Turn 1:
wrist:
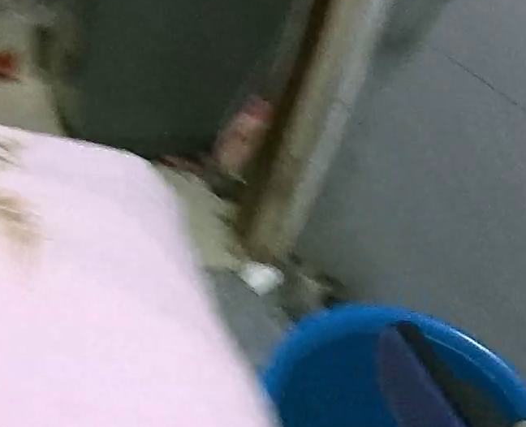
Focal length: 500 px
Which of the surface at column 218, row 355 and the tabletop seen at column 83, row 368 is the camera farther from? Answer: the surface at column 218, row 355
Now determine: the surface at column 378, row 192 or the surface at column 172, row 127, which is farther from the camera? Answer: the surface at column 172, row 127
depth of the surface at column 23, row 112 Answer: 1.272 m
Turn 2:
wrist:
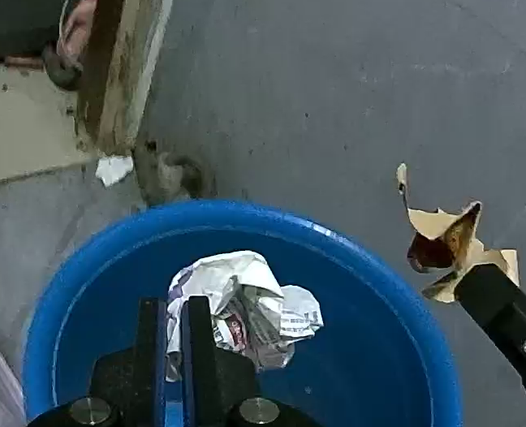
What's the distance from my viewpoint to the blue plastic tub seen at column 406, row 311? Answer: 0.348 m
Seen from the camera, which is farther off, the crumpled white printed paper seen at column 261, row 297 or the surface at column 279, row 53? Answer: the surface at column 279, row 53
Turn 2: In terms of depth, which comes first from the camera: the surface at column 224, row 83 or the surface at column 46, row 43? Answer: the surface at column 224, row 83
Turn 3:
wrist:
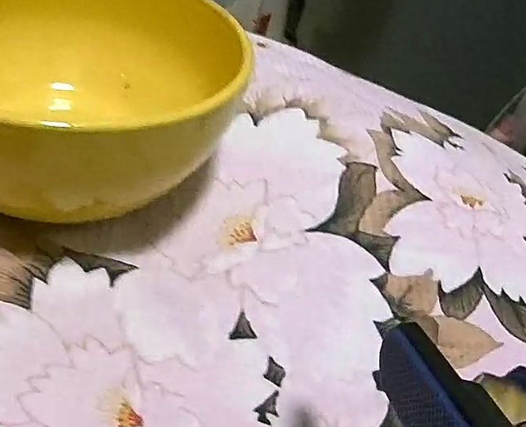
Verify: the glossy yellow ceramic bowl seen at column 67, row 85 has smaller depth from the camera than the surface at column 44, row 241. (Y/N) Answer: N
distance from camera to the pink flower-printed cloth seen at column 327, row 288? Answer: 0.192 m
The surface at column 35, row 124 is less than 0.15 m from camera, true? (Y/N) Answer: Y
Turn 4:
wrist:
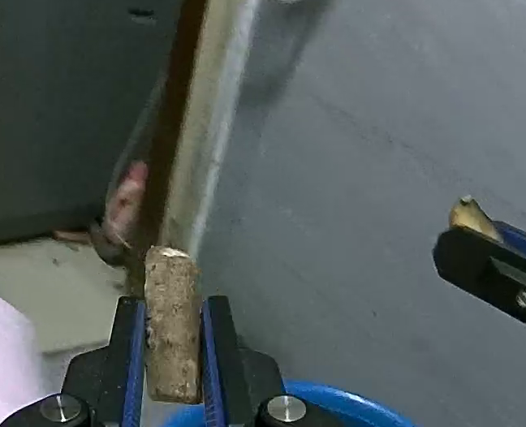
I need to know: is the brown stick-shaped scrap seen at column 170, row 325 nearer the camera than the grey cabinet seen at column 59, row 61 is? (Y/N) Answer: Y
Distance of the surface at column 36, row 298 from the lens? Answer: 1.009 m
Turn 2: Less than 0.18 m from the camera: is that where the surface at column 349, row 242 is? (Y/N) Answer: N
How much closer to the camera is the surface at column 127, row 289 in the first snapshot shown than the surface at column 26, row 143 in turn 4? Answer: 0.796 m
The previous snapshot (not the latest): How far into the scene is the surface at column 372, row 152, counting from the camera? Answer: 0.232 m
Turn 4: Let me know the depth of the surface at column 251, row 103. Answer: 0.875 m
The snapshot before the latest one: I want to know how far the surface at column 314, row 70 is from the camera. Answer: 0.277 m
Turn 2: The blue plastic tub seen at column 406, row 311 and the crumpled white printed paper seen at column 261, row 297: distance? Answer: 0.232 m
